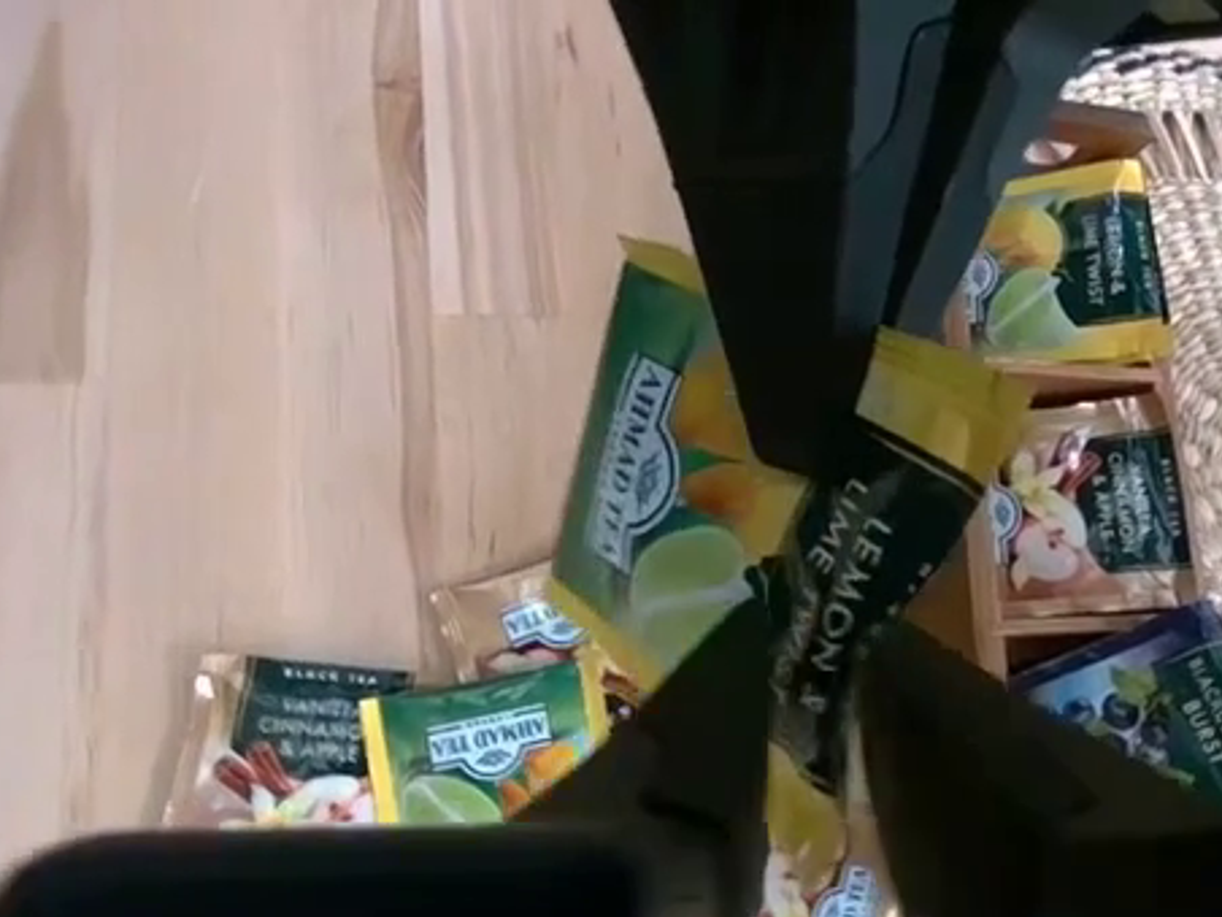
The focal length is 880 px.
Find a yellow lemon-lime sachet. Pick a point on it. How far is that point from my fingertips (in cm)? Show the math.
Where the fingertips would meet: pixel (826, 637), depth ≈ 10.9 cm
Yellow lemon-lime sachet: pixel (1058, 298), depth ≈ 27.9 cm
Ahead = object depth - fingertip depth = 27.9 - 10.9 = 17.0 cm
Right of the fingertips ≈ 9.0 cm
Down from the fingertips ≈ -7.9 cm
Straight-line distance = sqrt(ahead^2 + right^2 + down^2) = sqrt(17.0^2 + 9.0^2 + (-7.9)^2) = 20.8 cm
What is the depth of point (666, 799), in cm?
6.1
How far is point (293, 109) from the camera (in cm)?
27.5
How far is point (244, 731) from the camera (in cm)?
23.1
